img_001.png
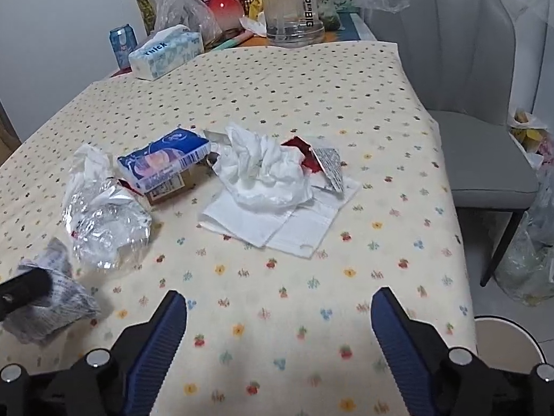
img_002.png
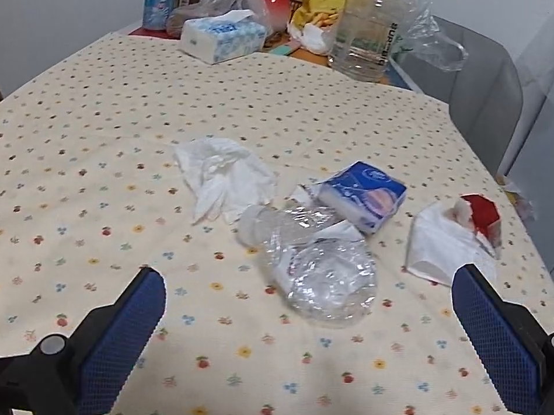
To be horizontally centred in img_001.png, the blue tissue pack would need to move right.
